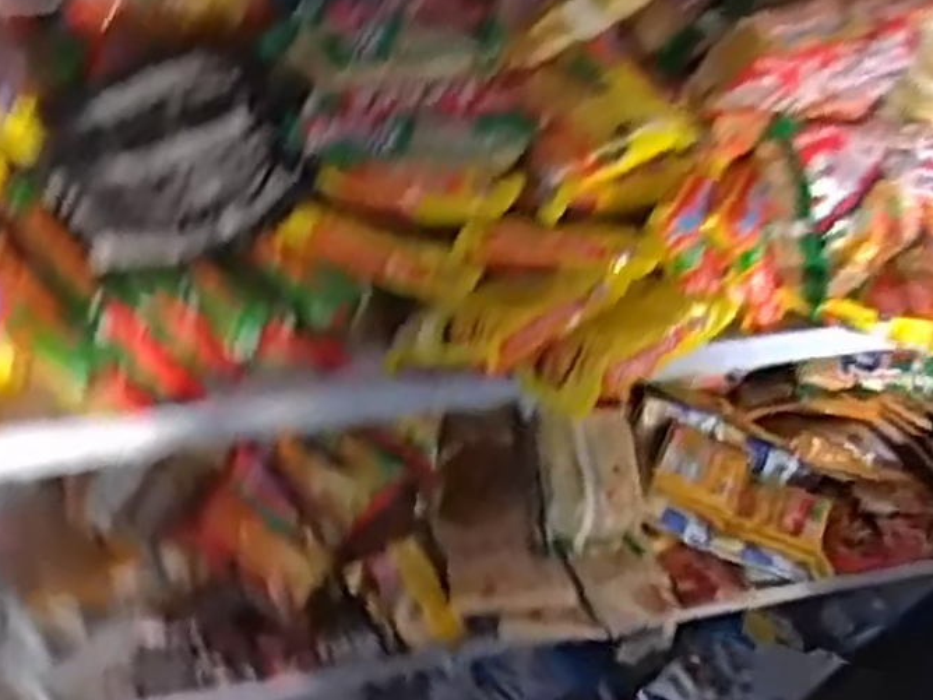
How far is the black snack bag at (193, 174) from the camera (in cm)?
63.2
